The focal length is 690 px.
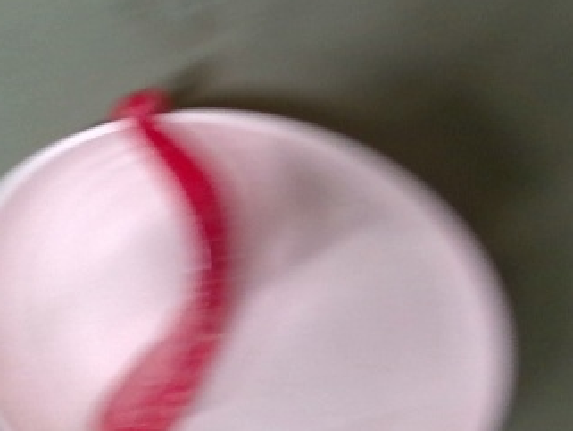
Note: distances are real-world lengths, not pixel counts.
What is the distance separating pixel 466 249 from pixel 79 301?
15.2cm

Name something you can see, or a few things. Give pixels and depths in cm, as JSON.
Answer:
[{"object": "red chili pepper", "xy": [211, 287], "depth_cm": 27.1}, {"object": "pink plate", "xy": [347, 351], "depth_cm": 27.7}]

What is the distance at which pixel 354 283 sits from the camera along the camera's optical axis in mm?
262

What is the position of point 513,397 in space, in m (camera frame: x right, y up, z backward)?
(0.097, -0.078, -0.289)

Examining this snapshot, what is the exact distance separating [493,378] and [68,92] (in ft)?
0.613

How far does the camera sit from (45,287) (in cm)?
27.8

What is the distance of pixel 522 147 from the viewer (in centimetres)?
23.5

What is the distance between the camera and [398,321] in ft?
0.875

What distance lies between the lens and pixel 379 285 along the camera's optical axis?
26.1 cm

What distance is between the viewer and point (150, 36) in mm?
233

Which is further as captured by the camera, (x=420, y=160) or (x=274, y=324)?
(x=274, y=324)

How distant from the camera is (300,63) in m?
0.231

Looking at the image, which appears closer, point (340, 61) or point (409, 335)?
point (340, 61)

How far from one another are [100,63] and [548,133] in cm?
15.5

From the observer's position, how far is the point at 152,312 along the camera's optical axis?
0.280 m

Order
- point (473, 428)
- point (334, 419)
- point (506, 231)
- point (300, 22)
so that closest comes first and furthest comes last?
point (300, 22) < point (506, 231) < point (473, 428) < point (334, 419)

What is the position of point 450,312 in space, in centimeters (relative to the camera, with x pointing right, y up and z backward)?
(6.2, -3.6, -25.7)

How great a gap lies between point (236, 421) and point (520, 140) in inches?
6.55
